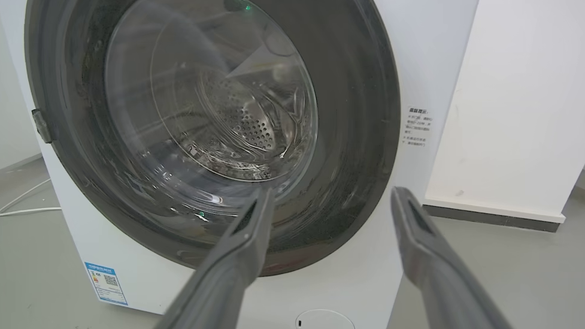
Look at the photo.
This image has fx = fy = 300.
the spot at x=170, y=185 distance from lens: 19.4 inches
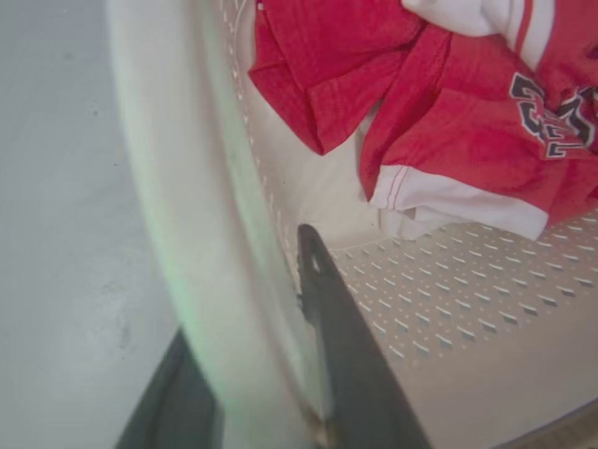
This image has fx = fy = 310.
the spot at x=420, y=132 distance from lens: 7.4 inches
